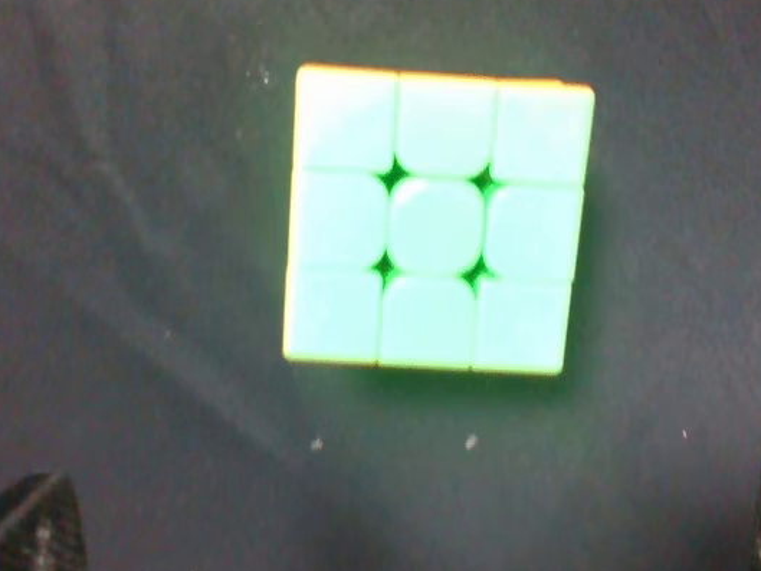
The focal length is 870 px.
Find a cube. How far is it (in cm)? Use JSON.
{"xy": [438, 184], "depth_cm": 16.9}
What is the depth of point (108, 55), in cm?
21.0
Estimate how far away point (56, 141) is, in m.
0.213
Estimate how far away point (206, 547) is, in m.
0.234
